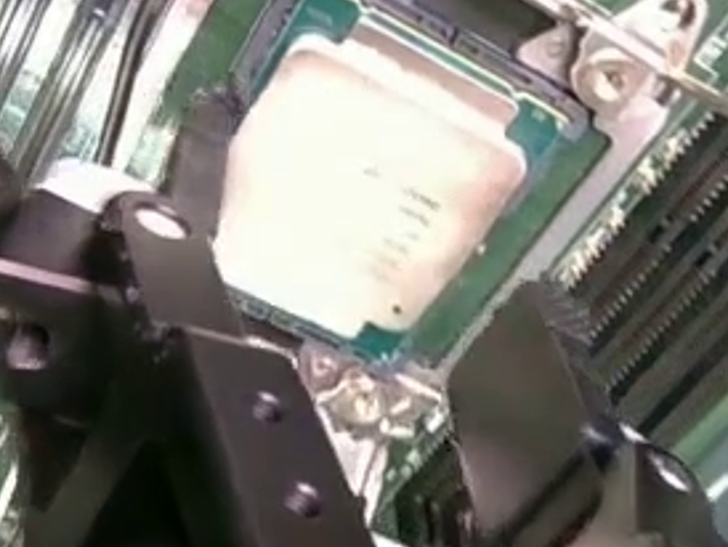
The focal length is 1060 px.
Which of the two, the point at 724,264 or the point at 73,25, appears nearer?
the point at 73,25

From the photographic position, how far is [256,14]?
156 millimetres

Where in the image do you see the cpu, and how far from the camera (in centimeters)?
(373, 200), 16.5 centimeters

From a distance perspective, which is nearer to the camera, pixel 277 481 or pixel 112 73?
pixel 277 481

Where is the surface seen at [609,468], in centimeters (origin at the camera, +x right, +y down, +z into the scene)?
(2.8, 2.3, 12.3)

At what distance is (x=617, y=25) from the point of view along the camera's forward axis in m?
0.16

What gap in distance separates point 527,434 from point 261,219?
0.182 feet

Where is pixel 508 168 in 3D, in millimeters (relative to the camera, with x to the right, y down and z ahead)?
(22, -16, 164)

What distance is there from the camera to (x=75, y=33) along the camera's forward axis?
154 mm

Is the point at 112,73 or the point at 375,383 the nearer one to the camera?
the point at 112,73

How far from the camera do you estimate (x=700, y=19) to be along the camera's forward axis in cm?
16.2

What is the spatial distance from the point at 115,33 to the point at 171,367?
0.08 meters

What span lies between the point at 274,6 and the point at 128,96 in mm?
27

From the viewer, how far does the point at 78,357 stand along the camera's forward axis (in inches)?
4.18

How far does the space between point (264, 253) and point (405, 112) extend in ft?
0.11

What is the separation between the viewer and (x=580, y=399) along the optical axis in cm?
13.2

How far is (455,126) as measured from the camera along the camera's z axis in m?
0.16

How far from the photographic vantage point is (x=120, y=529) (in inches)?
3.67
